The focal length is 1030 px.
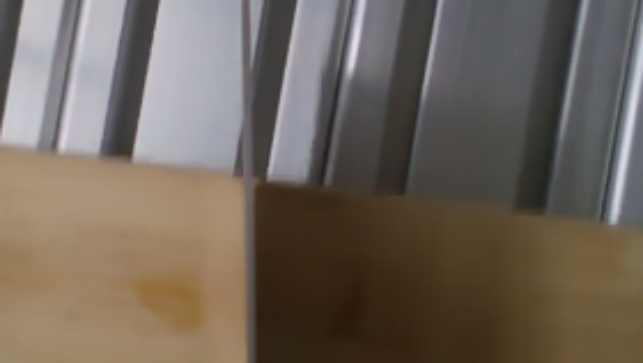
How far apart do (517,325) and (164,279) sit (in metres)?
0.096

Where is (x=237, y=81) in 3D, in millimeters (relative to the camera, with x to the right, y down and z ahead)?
(-24, -29, 299)

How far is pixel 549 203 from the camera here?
0.296 meters

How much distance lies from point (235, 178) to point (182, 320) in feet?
0.136

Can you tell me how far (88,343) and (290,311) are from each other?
0.056 meters

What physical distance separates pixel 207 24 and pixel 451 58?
0.232 feet

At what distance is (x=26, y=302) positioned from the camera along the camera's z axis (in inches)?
11.13

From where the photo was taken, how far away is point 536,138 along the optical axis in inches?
11.69

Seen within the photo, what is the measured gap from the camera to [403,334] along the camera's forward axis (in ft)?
0.924

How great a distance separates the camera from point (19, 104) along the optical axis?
0.299m

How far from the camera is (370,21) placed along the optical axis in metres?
0.299

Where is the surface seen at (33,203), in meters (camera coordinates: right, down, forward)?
(-0.080, 0.006, 0.284)

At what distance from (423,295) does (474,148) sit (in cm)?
4.6

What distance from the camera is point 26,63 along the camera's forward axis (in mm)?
300

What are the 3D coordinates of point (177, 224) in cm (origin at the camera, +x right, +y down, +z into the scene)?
(-3.9, 1.2, 28.3)

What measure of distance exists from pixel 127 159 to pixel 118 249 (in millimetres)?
29

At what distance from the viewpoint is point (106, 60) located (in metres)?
0.299

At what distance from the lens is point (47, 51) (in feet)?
0.983
